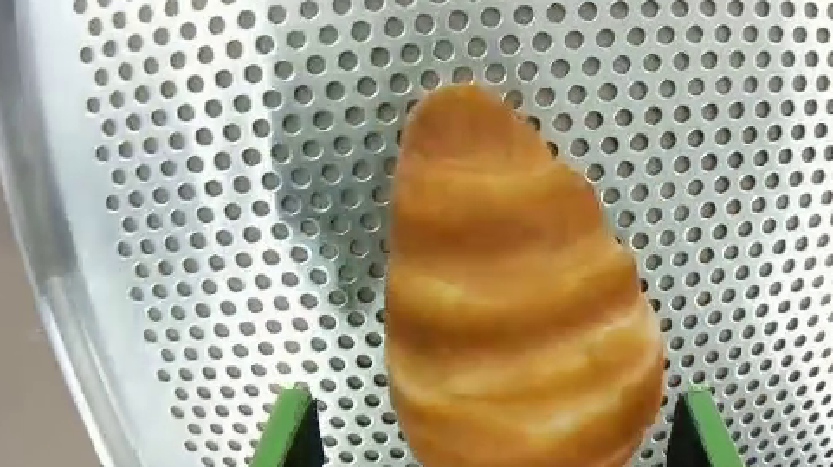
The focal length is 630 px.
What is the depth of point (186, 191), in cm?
15.6
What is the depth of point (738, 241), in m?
0.17
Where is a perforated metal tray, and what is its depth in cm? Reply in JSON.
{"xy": [749, 12], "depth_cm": 15.1}
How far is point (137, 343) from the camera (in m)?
0.17
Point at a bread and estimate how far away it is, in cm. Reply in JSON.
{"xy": [525, 346], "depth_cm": 12.9}
